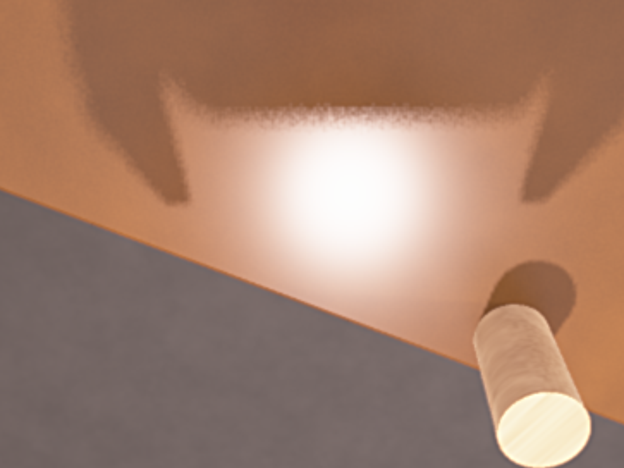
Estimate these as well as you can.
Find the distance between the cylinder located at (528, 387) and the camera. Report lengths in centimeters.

Somewhere near 20.7 centimeters.

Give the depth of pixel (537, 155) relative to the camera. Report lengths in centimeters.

Depth: 22.9 centimeters.

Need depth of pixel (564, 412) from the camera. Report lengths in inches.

Approximately 8.1 inches.

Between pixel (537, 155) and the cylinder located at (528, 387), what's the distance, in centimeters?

Approximately 7.1 centimeters.

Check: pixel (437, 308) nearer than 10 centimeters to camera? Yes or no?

No.

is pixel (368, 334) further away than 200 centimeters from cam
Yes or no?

No.

